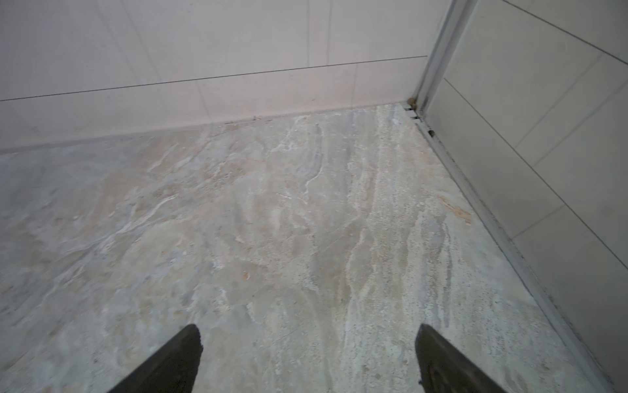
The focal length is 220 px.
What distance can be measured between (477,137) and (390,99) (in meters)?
0.20

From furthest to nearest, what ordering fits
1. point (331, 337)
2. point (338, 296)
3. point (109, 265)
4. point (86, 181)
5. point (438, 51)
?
point (438, 51) → point (86, 181) → point (109, 265) → point (338, 296) → point (331, 337)

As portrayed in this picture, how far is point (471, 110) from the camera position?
1.200 ft

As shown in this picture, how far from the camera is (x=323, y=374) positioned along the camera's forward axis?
22.6cm

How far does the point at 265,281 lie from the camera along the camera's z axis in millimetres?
278

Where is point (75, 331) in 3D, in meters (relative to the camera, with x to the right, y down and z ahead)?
(-0.263, 0.131, 0.252)

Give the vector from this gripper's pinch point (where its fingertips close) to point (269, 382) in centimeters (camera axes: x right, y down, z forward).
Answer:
(-3.6, 11.4, 12.9)

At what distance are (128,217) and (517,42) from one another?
579mm

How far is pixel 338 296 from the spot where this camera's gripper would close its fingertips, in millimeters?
184

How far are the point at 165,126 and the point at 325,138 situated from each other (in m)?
0.32

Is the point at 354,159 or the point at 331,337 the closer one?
the point at 331,337

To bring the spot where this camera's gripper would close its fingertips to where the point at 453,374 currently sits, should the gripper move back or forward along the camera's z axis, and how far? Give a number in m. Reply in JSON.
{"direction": "back", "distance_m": 0.026}

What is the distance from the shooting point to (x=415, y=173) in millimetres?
370

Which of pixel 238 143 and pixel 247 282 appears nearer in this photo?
pixel 247 282

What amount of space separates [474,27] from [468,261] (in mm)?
328

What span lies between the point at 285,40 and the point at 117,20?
0.25 meters

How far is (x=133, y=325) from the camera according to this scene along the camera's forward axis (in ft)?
0.83

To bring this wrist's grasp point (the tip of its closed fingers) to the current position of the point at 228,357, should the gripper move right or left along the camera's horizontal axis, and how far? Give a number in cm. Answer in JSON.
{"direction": "left", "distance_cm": 8.2}

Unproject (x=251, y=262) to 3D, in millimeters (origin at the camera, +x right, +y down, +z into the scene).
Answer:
(-70, 67, 293)

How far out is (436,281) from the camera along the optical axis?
10.83 inches

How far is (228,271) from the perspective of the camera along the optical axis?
286 mm

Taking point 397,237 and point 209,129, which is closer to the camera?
point 397,237

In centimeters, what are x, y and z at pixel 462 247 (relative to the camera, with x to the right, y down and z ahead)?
(21.4, 5.0, 29.7)

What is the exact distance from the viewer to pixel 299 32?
1.244 feet

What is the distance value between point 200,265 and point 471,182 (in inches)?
17.50

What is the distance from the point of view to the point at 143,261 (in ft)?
0.97

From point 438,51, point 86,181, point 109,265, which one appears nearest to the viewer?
point 109,265
